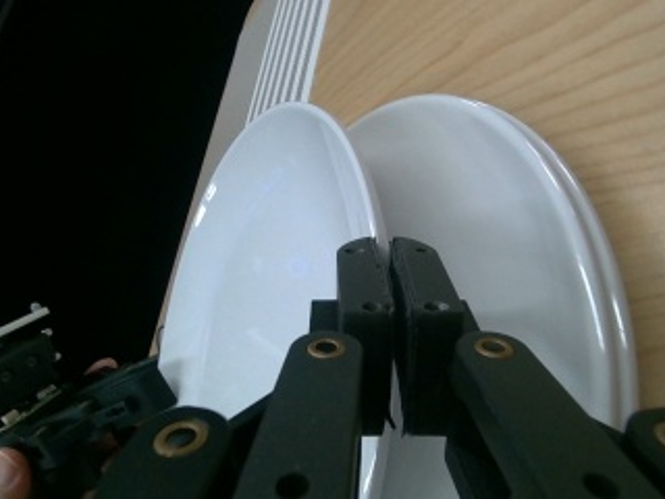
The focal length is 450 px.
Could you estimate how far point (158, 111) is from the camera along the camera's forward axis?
111.2 centimetres

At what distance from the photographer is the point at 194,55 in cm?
114.0

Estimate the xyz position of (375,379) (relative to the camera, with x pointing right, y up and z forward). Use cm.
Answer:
(0.7, -2.2, 7.7)

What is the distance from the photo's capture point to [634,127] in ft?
0.364

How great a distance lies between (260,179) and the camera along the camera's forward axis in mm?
202

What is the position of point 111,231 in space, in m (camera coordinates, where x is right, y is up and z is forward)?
(-0.526, 0.042, 1.085)

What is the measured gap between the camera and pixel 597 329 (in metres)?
0.087

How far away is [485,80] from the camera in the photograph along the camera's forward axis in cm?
16.5

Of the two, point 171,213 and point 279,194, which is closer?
point 279,194

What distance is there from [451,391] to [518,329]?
4.8 cm

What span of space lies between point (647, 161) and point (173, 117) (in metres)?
1.165

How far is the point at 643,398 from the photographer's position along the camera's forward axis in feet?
0.304

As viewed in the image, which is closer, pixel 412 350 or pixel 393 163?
pixel 412 350

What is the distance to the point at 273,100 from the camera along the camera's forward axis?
398mm

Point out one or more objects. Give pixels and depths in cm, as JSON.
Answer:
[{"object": "top plate", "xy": [271, 258], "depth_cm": 20.6}]

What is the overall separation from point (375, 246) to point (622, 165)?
0.225ft

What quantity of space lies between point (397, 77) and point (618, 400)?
0.591ft

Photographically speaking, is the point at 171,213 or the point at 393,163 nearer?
the point at 393,163
